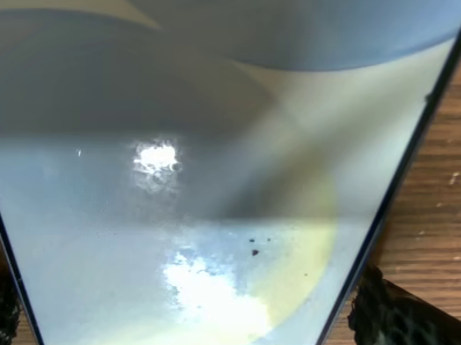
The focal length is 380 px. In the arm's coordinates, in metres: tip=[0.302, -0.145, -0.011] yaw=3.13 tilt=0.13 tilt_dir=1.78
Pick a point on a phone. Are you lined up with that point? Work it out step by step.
Phone: at (197, 90)
Going straight down, the gripper lands at: (188, 294)
Error right in the image ~ 0.001 m
Error up in the image ~ 0.055 m
Image right, in the arm's axes = (cos(yaw), sin(yaw)) = (cos(3.13), sin(3.13)) = (-1.000, 0.012)
Image up, in the arm's axes = (-sin(yaw), cos(yaw)) = (-0.012, -1.000)
Move = error right * image right + error up * image up = 0.001 * (-1.000, 0.012) + 0.055 * (-0.012, -1.000) = (-0.002, -0.055) m
New position = tip + move = (0.302, -0.145) + (-0.002, -0.055) = (0.300, -0.200) m
Distance to move = sqrt((-0.002)**2 + (-0.055)**2) = 0.055 m
Lined up (within 0.02 m)? 0.055 >= 0.02, so no
